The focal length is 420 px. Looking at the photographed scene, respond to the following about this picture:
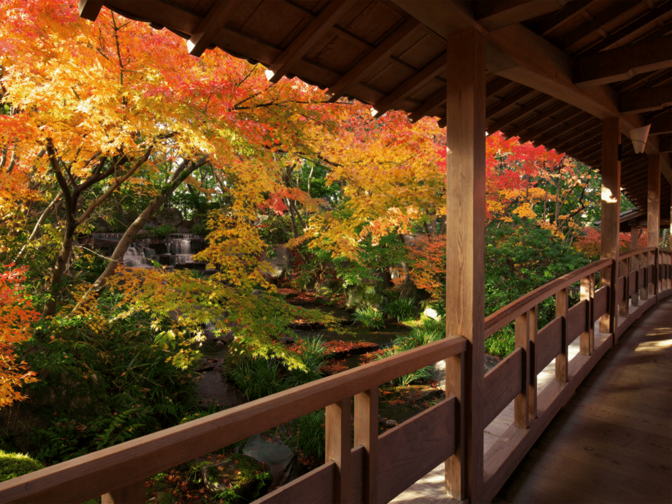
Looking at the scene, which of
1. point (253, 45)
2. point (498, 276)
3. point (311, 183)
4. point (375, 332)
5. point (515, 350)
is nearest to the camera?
point (253, 45)

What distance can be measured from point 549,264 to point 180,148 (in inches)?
228

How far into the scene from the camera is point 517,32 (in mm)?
2295

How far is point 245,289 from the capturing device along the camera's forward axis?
6016mm

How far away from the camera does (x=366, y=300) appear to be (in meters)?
10.8

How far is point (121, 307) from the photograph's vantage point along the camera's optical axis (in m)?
5.84

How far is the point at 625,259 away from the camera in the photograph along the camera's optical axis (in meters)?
5.14

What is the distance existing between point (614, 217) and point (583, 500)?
3225mm

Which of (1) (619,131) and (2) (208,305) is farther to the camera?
(2) (208,305)

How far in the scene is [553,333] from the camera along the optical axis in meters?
3.06

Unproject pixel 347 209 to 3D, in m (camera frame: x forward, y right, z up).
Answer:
(8.66, 0.23, 0.89)

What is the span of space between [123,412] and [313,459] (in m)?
2.01

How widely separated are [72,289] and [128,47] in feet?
11.1

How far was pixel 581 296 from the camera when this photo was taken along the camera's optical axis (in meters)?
3.90

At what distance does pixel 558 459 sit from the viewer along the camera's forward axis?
2545mm

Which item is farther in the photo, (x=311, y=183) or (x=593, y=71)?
(x=311, y=183)

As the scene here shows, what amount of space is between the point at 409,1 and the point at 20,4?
3.50 m

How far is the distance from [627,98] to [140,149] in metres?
5.06

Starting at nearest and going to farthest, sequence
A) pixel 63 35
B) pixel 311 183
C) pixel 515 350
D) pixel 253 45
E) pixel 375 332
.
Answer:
1. pixel 253 45
2. pixel 515 350
3. pixel 63 35
4. pixel 375 332
5. pixel 311 183

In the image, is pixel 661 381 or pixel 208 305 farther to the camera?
pixel 208 305

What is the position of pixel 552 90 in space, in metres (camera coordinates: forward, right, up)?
(2.82, 1.46, 1.10)

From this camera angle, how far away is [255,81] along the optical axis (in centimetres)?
438

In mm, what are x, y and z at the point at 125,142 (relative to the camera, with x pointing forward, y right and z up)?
(4082, -2066, 1078)
